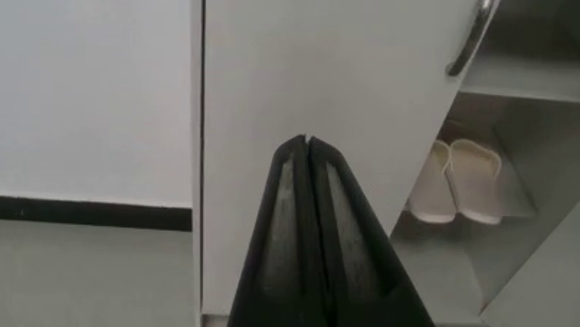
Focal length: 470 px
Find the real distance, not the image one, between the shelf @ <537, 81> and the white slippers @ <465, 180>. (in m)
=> around 0.212m
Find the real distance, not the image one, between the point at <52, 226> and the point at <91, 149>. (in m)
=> around 0.256m
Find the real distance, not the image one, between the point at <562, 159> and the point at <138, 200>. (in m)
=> around 0.790m
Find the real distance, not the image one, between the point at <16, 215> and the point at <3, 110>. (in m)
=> around 0.293m
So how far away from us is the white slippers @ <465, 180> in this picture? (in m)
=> around 0.764m
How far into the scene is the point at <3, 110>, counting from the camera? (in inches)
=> around 32.3in
